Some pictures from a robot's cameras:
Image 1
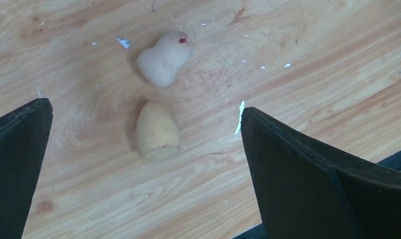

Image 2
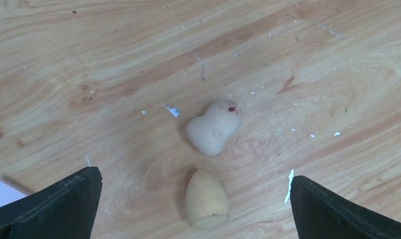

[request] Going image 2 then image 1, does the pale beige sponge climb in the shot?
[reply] yes
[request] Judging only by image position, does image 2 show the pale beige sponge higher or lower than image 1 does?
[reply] lower
